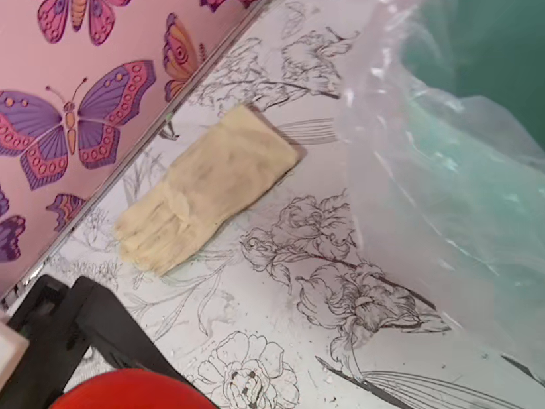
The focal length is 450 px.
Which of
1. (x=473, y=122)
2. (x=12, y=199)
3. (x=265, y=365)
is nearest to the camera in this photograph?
(x=473, y=122)

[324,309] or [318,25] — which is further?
[318,25]

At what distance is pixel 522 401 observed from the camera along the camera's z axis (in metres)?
0.380

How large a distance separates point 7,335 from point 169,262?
0.431 m

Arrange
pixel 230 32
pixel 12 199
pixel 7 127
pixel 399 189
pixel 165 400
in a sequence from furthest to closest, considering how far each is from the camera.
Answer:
pixel 230 32 → pixel 12 199 → pixel 7 127 → pixel 399 189 → pixel 165 400

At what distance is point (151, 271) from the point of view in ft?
1.802

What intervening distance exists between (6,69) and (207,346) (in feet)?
1.404

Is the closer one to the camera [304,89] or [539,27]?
[539,27]

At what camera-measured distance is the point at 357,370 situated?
1.387 feet

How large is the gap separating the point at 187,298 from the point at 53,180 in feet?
1.056

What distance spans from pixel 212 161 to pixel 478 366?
0.359 metres

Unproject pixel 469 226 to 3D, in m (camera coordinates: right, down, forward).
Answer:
(0.077, 0.010, 0.208)

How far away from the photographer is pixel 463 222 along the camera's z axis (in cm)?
21.0

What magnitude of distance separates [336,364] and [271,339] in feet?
0.219

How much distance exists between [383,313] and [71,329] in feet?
1.073

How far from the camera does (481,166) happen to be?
192 mm

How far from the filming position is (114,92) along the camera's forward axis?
68.1 centimetres

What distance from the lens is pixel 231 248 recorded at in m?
0.530

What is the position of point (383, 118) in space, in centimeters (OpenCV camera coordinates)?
(4.3, -3.2, 21.2)

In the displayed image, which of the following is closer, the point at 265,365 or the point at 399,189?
the point at 399,189

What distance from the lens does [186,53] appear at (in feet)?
2.456

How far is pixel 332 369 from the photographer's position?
1.408 feet

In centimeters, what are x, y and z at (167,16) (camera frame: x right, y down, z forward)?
(-16.6, -26.3, 69.6)
